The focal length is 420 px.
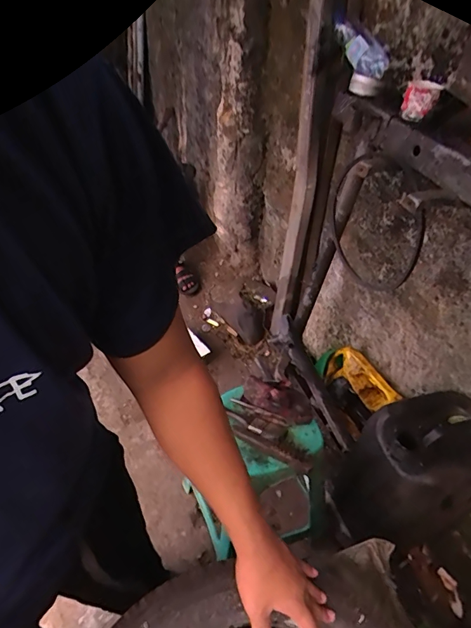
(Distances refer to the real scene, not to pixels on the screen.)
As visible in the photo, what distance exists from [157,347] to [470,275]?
0.808 meters

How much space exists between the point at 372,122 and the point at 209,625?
3.156 ft

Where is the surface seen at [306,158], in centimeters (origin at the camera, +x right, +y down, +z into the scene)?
(21.4, -47.0, 126.9)

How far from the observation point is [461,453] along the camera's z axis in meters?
0.856

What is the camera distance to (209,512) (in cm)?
117.6

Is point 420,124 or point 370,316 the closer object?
point 420,124

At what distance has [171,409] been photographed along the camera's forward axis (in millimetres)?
428

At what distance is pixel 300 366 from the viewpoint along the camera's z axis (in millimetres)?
1537

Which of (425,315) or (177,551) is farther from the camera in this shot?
(177,551)

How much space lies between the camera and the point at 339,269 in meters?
1.365

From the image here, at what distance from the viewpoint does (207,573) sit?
0.571 metres

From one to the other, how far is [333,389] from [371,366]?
0.202m

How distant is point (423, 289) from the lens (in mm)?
1052

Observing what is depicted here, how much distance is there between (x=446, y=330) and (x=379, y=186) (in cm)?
40.4

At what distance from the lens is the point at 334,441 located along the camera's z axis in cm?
131.6

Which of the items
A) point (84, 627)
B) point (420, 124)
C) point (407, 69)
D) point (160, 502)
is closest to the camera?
point (420, 124)

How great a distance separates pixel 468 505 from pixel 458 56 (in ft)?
3.002

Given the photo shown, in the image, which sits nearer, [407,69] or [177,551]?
[407,69]

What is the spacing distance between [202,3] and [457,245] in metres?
1.604

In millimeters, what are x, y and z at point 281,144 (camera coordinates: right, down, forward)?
(166, -611, 1507)

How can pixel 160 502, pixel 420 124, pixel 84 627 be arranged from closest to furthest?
pixel 420 124, pixel 84 627, pixel 160 502

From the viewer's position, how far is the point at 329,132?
120.3 centimetres

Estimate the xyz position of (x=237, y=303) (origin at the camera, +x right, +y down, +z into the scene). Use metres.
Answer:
(0.007, -0.046, 1.846)
